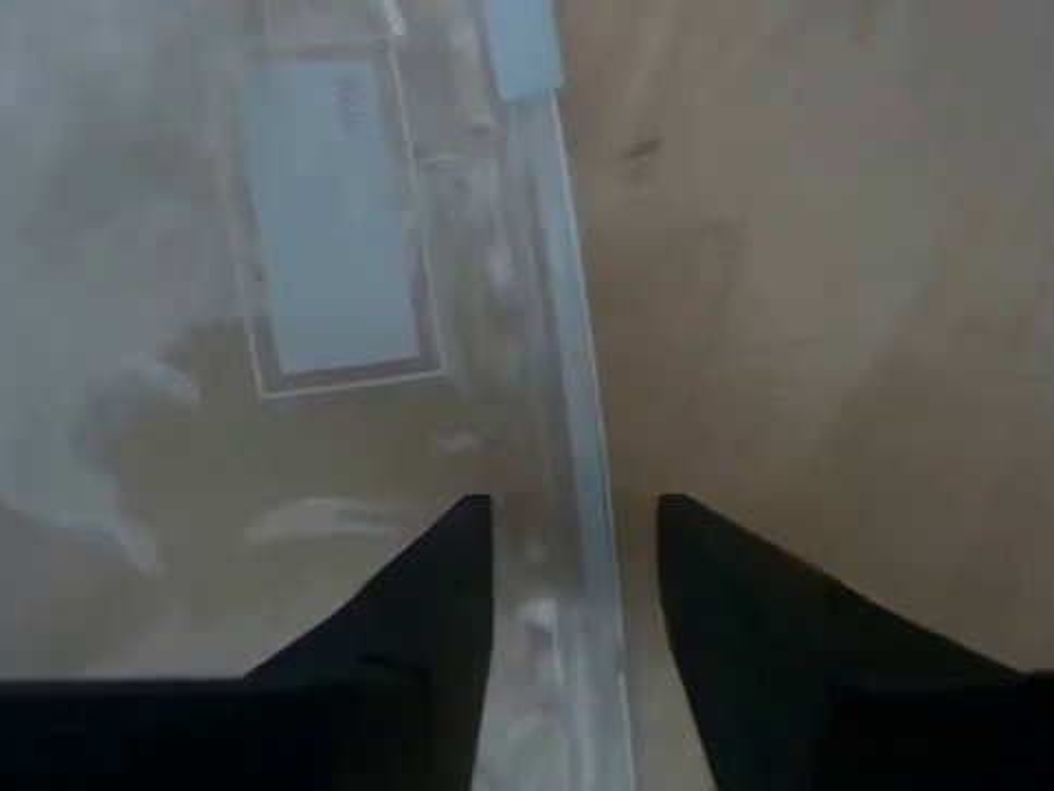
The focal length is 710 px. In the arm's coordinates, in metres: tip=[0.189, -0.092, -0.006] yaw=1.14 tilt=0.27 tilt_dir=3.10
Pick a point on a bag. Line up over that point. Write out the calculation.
Bag: pixel (332, 242)
Going straight down, the gripper lands at: (577, 525)
Error right in the image: about -0.036 m
Error up in the image: about 0.043 m
Image right, in the arm's axes = (cos(yaw), sin(yaw)) = (cos(1.14), sin(1.14)) = (0.418, 0.909)
Image up, in the arm's axes = (-sin(yaw), cos(yaw)) = (-0.909, 0.418)
Move = error right * image right + error up * image up = -0.036 * (0.418, 0.909) + 0.043 * (-0.909, 0.418) = (-0.054, -0.015) m
Goal = tip + move = (0.189, -0.092) + (-0.054, -0.015) = (0.135, -0.107) m
Distance to move = sqrt((-0.054)^2 + (-0.015)^2) = 0.056 m
Lined up before the move (within 0.02 m)? 0.056 >= 0.02, so no
